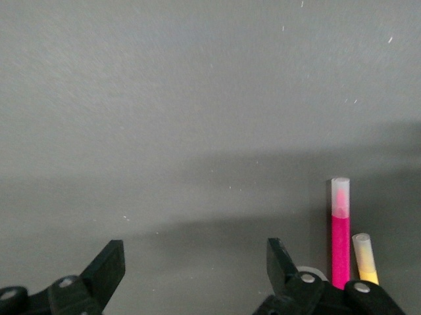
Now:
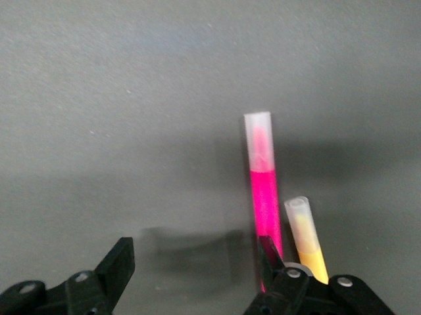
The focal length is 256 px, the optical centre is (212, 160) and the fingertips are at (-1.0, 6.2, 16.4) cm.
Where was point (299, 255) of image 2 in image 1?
[360, 274]
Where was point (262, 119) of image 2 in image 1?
[344, 184]
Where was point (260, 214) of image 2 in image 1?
[337, 246]
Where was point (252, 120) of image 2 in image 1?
[336, 184]
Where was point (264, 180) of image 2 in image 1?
[342, 223]
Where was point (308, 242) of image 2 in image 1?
[367, 265]
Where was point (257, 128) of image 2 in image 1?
[340, 190]
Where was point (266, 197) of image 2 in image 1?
[342, 234]
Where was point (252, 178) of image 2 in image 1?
[333, 222]
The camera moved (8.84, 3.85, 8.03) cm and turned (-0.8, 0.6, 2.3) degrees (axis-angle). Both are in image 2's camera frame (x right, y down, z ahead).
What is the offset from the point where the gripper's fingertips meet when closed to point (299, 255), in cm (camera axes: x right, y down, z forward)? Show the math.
In image 1: (360, 274)
Lens distortion: small
Corrected for the turn = (360, 274) rotated by (0.8, -0.6, -2.3) degrees = (360, 263)
Shift in x = 360 − 299 = 61 px
Pixels from centre = 360 − 212 = 148 px
Depth = (focal length × move right − pixels from centre × move ahead) ÷ shift = (256 × 8.84 − 148 × 8.03) ÷ 61 = (2263.04 − 1188.44) ÷ 61 = 1074.6 ÷ 61 = 17.6 cm
Right of the camera = (x − centre x) × depth ÷ focal length = (299 − 212) × 17.6 ÷ 256 = 6.0 cm
Down from the camera = (y − centre y) × depth ÷ focal length = (255 − 160) × 17.6 ÷ 256 = 6.5 cm
Offset = (right, down, depth) − fingertips = (6.0, 6.5, 17.6) − (-1.0, 6.2, 16.4) = (7.0, 0.3, 1.2) cm
If I closed now, would that point be between the fingertips? no
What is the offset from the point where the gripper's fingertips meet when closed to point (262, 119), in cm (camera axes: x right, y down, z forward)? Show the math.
In image 1: (344, 184)
Lens distortion: small
Corrected for the turn = (344, 184) rotated by (0.8, -0.6, -2.3) degrees = (341, 175)
Shift in x = 341 − 262 = 79 px
Pixels from centre = 341 − 212 = 129 px
Depth = (focal length × move right − pixels from centre × move ahead) ÷ shift = (256 × 8.84 − 129 × 8.03) ÷ 79 = (2263.04 − 1035.87) ÷ 79 = 1227.17 ÷ 79 = 15.5 cm
Right of the camera = (x − centre x) × depth ÷ focal length = (262 − 212) × 15.5 ÷ 256 = 3.0 cm
Down from the camera = (y − centre y) × depth ÷ focal length = (119 − 160) × 15.5 ÷ 256 = -2.5 cm
Offset = (right, down, depth) − fingertips = (3.0, -2.5, 15.5) − (-1.0, 6.2, 16.4) = (4.0, -8.7, -0.9) cm
If I closed now, would that point be between the fingertips? no
